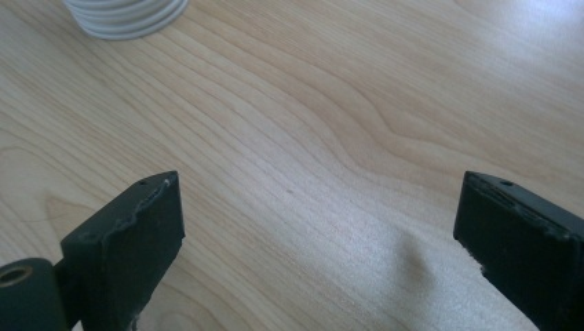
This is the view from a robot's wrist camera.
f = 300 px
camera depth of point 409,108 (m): 0.149
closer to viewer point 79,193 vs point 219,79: point 79,193
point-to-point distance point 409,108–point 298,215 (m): 0.078
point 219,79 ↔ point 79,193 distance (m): 0.086
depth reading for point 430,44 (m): 0.168
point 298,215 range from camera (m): 0.125
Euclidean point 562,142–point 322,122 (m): 0.110
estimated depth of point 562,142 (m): 0.136
